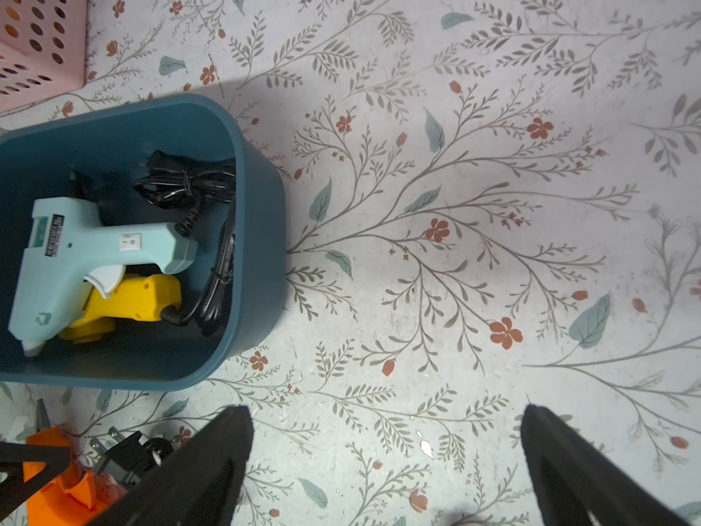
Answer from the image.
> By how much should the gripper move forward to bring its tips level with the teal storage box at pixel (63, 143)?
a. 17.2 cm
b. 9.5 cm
a
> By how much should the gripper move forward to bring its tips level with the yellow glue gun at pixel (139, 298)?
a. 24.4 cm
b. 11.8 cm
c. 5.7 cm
b
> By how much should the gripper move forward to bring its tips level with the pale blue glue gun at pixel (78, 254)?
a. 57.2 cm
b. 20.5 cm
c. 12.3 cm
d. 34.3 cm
c
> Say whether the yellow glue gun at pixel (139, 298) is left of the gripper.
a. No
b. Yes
b
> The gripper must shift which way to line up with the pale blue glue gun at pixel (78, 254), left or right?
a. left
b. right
a
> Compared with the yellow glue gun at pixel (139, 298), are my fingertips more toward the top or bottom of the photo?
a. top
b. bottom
b
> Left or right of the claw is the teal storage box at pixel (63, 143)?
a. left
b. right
a
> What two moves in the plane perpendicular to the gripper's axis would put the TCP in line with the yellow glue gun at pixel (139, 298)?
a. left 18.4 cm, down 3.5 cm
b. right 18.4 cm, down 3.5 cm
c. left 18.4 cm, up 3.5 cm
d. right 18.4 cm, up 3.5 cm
a
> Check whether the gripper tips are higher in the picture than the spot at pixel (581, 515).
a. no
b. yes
b
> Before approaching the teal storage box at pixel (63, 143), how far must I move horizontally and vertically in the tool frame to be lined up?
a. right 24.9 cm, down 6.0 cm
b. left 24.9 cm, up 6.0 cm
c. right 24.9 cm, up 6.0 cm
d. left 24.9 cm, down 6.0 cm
b
